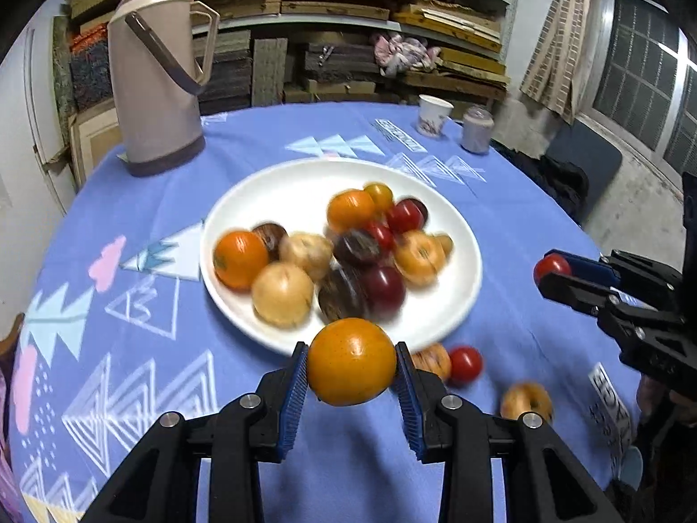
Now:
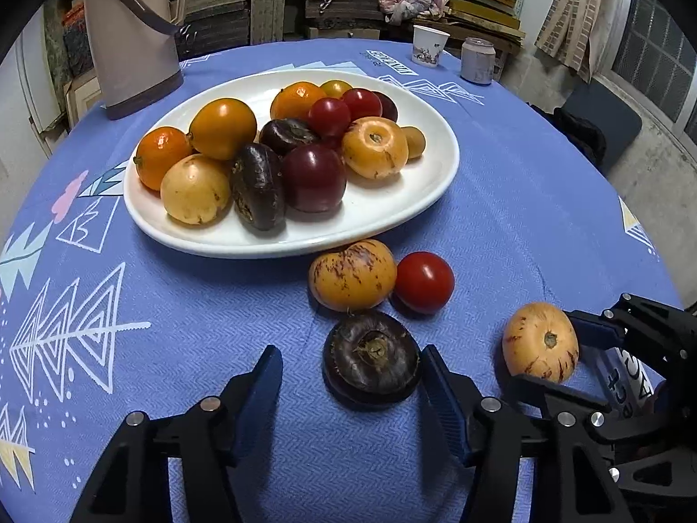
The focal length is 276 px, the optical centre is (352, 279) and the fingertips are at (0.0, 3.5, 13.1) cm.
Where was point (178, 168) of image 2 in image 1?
[272, 276]
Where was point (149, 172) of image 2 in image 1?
[232, 272]
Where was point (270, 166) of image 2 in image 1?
[358, 286]
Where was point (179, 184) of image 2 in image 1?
[277, 293]
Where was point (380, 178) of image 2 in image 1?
[425, 283]
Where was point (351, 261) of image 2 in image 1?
[426, 361]
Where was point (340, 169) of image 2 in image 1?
[400, 281]
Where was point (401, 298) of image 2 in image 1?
[452, 379]
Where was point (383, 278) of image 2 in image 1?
[446, 370]
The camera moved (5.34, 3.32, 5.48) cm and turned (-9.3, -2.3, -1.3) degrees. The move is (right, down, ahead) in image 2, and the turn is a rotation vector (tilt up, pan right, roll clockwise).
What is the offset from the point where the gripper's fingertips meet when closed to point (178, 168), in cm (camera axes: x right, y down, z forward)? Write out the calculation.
Same point in image 1: (272, 276)
Lens distortion: too large to triangulate
Estimated depth: about 12.6 cm
Right of the camera: about -10.0 cm
Down from the camera: about -6.4 cm
Offset = (right, down, depth) - fingertips = (-10.0, -6.4, 12.6) - (0.0, 3.5, 13.1) = (-10.0, -9.9, -0.5) cm
Between the fingers? no
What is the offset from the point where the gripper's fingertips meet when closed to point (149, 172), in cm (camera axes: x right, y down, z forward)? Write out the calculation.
Same point in image 1: (232, 272)
Lens distortion: too large to triangulate
Estimated depth: about 13.6 cm
Right of the camera: about -13.4 cm
Down from the camera: about -7.1 cm
Offset = (right, down, depth) - fingertips = (-13.4, -7.1, 13.6) - (0.0, 3.5, 13.1) = (-13.4, -10.6, 0.5) cm
Between the fingers? no
